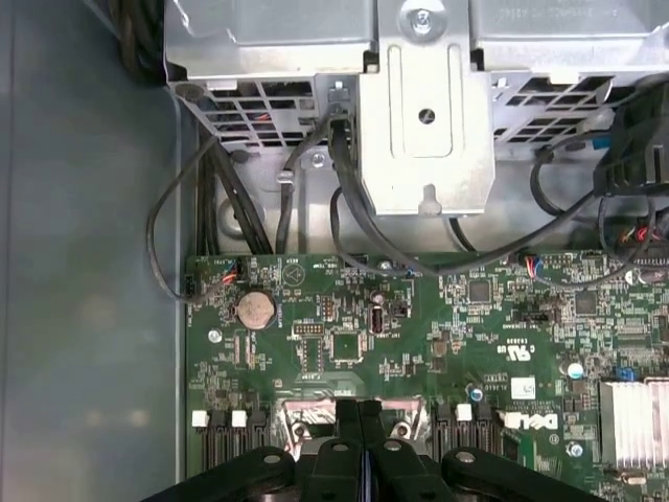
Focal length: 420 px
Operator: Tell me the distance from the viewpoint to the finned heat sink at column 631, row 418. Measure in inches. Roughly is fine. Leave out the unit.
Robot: 8
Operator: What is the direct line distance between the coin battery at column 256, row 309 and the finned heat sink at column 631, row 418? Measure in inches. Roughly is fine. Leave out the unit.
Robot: 8
